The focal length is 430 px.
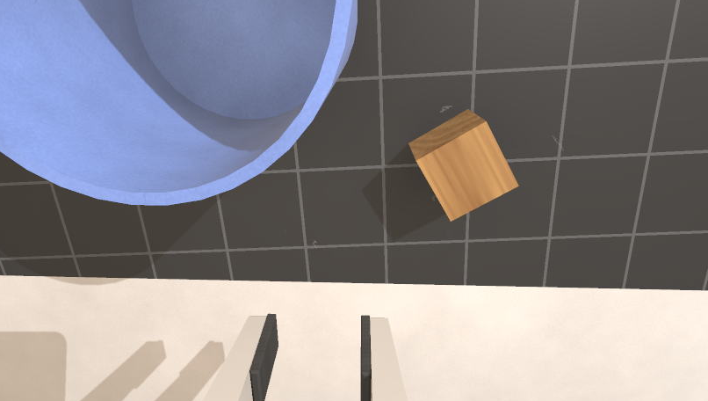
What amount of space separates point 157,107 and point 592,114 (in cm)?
17.2

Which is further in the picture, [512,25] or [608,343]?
[608,343]

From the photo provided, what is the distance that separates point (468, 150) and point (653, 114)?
0.087m

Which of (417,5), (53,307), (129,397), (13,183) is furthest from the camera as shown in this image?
(129,397)

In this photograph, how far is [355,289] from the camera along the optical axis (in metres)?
0.214

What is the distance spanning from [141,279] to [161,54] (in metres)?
0.109

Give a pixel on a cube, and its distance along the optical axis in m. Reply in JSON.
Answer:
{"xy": [463, 164], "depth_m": 0.161}

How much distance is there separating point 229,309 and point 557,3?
199mm

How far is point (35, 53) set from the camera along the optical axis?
0.374 feet

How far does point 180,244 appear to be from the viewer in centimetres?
20.7

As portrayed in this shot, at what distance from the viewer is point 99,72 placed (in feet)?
0.451

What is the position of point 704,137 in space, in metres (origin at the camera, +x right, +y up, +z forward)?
(0.148, 0.027, 0.185)

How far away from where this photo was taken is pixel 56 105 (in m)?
0.112

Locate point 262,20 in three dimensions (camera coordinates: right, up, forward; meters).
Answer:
(-0.036, 0.070, 0.168)

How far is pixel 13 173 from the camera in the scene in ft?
0.643

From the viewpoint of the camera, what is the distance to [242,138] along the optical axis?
5.64 inches

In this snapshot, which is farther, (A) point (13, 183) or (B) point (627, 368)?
(B) point (627, 368)

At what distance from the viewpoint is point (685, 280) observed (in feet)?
0.685
